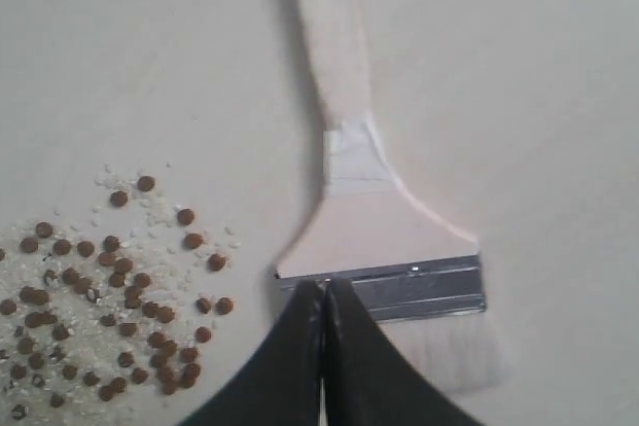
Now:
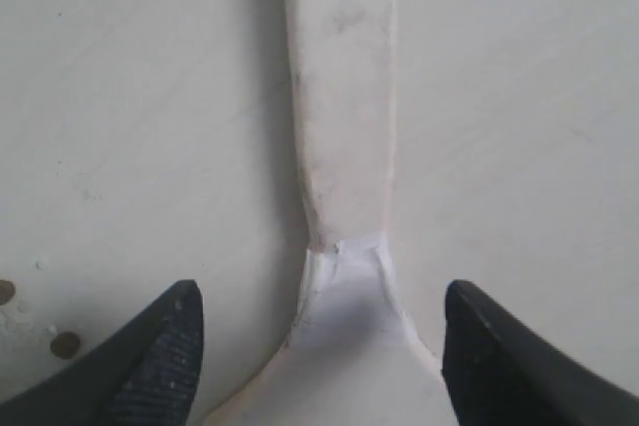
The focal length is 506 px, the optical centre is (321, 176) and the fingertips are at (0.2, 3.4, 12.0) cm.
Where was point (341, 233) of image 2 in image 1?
[342, 115]
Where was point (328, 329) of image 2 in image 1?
[344, 181]
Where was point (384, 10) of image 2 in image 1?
out of view
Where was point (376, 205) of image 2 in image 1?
[361, 94]
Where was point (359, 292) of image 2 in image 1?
[359, 153]
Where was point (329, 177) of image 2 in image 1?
[330, 81]
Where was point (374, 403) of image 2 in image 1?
[381, 233]
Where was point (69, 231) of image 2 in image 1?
[184, 140]
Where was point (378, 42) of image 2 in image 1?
out of view
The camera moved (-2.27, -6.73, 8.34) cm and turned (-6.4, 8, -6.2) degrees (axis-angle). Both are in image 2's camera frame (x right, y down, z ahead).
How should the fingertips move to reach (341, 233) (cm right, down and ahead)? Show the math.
In image 1: (342, 115)
Lens distortion: small
With the camera's turn undone = (342, 115) rotated by (6.4, -8, 6.2) degrees = (281, 55)
Disparity in y = 55 - 233 = -178 px
Pixels from centre = 55 - 176 = -121 px
Depth = (focal length * move down - pixels from centre * move ahead) / disparity = (506 * (-6.73) - (-121) * 8.34) / (-178) = (-3405.38 - (-1009.14)) / (-178) = -2396.24 / (-178) = 13.5 cm
Right of the camera = (x - centre x) * depth / focal length = (341 - 321) * 13.5 / 506 = 0.5 cm
Down from the camera = (y - centre y) * depth / focal length = (233 - 176) * 13.5 / 506 = 1.5 cm
Offset = (right, down, depth) - fingertips = (0.5, 1.5, 13.5) - (0.2, 3.4, 12.0) = (0.3, -1.9, 1.5) cm
Between the fingers? no
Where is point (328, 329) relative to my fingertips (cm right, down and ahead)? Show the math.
In image 1: (344, 181)
Lens distortion: small
With the camera's turn undone = (344, 181) rotated by (6.4, -8, 6.2) degrees = (276, 123)
Disparity in y = 123 - 329 = -206 px
Pixels from centre = 123 - 176 = -53 px
Depth = (focal length * move down - pixels from centre * move ahead) / disparity = (506 * (-6.73) - (-53) * 8.34) / (-206) = (-3405.38 - (-442.02)) / (-206) = -2963.36 / (-206) = 14.4 cm
Right of the camera = (x - centre x) * depth / focal length = (328 - 321) * 14.4 / 506 = 0.2 cm
Down from the camera = (y - centre y) * depth / focal length = (329 - 176) * 14.4 / 506 = 4.4 cm
Offset = (right, down, depth) - fingertips = (0.2, 4.4, 14.4) - (0.2, 3.4, 12.0) = (0.0, 1.0, 2.4) cm
Between the fingers? no
